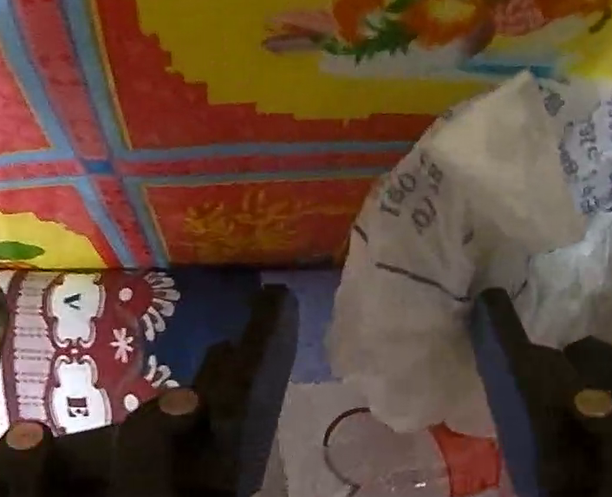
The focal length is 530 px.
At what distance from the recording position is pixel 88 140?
115mm

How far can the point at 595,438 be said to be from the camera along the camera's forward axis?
0.070m

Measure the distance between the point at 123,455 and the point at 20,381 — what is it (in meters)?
0.123

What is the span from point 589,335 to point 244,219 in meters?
0.101

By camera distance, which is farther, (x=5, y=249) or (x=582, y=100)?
(x=5, y=249)

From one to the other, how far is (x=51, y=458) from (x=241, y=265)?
0.123 metres

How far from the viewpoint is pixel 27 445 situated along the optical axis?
0.076 m

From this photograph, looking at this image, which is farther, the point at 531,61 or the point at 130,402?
the point at 130,402

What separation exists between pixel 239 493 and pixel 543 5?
9.8cm

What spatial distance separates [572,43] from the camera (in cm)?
9.3

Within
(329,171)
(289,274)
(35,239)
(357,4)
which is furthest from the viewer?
(289,274)

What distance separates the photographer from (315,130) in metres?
0.118

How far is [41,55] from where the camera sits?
0.088m

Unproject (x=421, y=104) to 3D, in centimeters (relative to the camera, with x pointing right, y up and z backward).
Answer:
(2.5, 3.1, -11.1)

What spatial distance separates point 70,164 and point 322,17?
2.96 inches

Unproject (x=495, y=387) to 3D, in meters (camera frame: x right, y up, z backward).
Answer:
(0.036, -0.028, -0.097)

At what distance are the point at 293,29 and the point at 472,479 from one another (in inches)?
5.51

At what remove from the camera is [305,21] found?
0.086 meters

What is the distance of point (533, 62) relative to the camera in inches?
3.89

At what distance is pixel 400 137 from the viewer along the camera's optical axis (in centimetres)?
12.3

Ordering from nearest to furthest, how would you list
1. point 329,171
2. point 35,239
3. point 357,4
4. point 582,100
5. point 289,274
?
1. point 357,4
2. point 582,100
3. point 329,171
4. point 35,239
5. point 289,274

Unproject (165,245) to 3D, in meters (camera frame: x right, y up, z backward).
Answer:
(-0.047, 0.000, -0.173)

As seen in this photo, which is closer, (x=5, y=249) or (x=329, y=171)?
(x=329, y=171)
